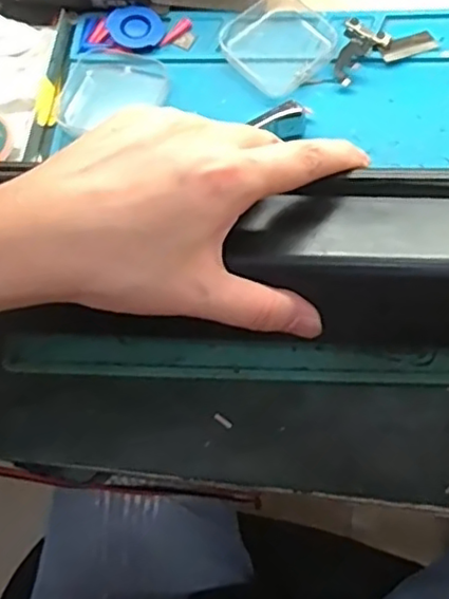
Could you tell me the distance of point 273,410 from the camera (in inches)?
14.20

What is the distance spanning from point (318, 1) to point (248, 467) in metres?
0.315

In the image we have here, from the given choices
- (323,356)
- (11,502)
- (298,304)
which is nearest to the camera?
(298,304)

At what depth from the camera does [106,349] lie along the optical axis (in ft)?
1.244

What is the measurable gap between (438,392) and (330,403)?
58mm

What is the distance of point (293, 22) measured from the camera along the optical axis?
16.86 inches

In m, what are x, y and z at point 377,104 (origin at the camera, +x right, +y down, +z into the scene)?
(0.097, -0.124, 0.404)

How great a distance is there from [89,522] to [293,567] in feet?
0.927

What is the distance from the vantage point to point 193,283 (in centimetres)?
27.9

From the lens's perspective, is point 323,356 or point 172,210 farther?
point 323,356

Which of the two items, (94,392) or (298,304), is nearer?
(298,304)

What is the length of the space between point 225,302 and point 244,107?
18.0 centimetres

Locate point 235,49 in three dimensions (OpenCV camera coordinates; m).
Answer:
(0.007, -0.167, 0.430)

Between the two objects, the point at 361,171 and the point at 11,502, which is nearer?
the point at 361,171

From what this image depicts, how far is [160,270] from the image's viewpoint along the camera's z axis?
272 mm

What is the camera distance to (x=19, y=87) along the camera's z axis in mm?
447

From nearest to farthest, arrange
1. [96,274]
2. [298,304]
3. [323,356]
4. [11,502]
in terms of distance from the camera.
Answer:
[96,274] < [298,304] < [323,356] < [11,502]

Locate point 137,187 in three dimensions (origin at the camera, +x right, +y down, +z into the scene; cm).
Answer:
(-3.4, -4.5, 26.6)

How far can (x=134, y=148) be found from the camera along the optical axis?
0.902 feet

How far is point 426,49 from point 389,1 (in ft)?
0.190

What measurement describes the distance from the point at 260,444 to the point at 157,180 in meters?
0.159

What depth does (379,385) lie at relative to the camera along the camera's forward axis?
0.358 meters

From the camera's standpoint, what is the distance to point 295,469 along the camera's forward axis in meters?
0.353
